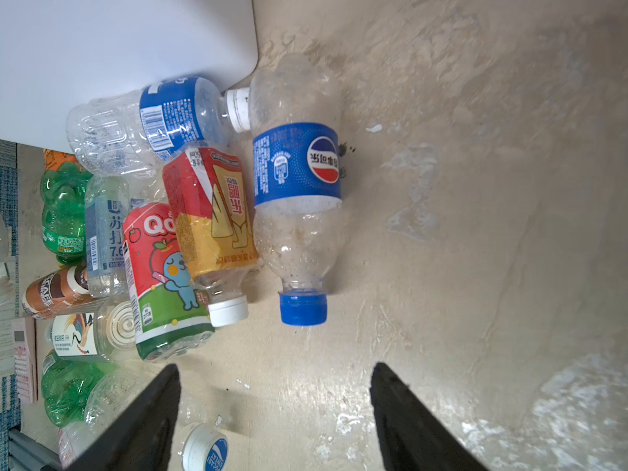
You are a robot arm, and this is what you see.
Edge to edge, the blue label at (296,161) spans 5 cm.
Seen from the camera, the blue label at (296,161) lies at a depth of 15 cm.
Between the blue-labelled bottle at (293,94) and the green bottle at (63,182), the one closer to the camera is the blue-labelled bottle.
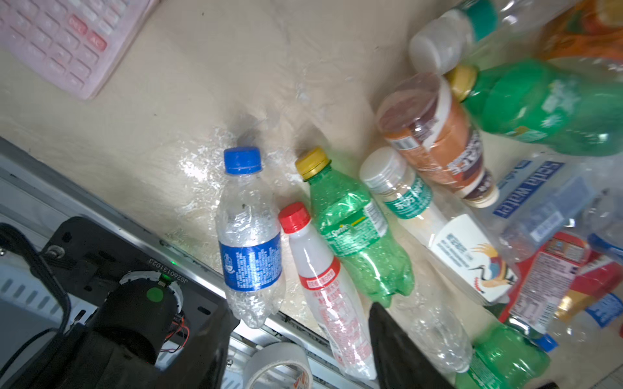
Edge to edge, the green bottle at (347,215) spans 5 cm.
Seen from the camera, the blue cap at (243,159) lies at a depth of 17 cm.
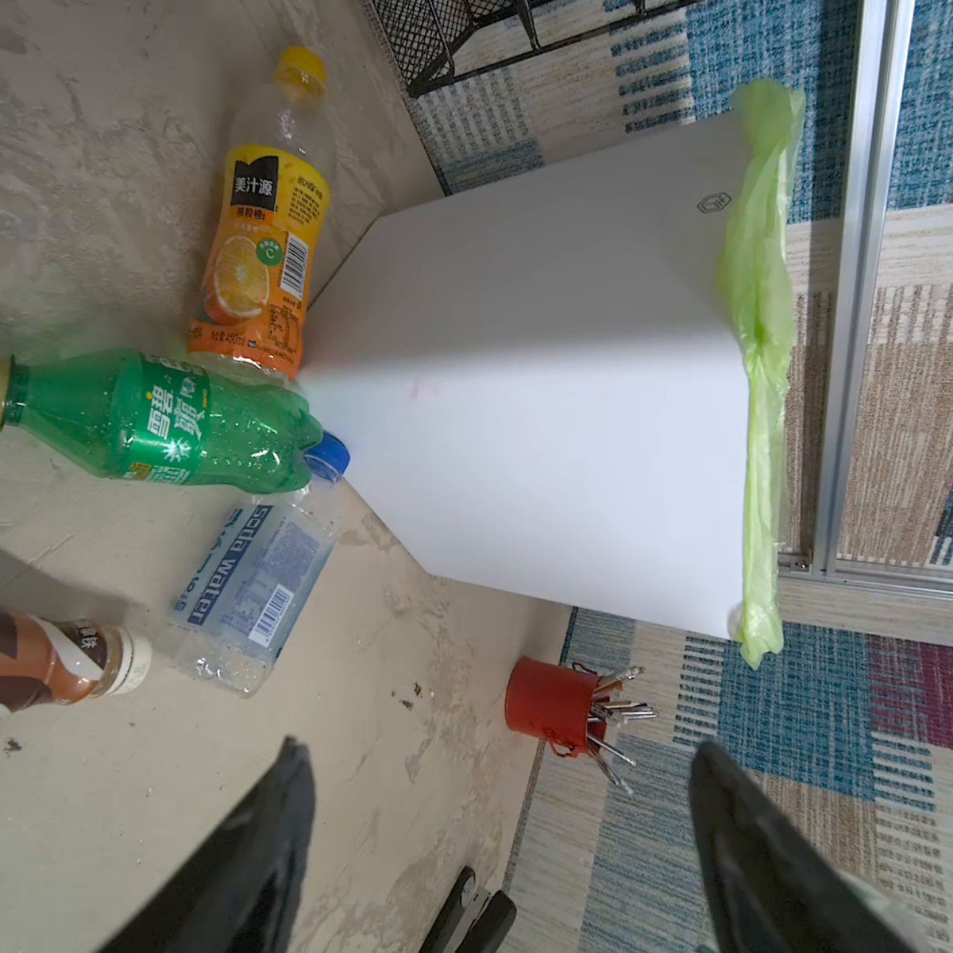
Seen from the camera, the green bottle at (147,418) lies at a depth of 25 cm.
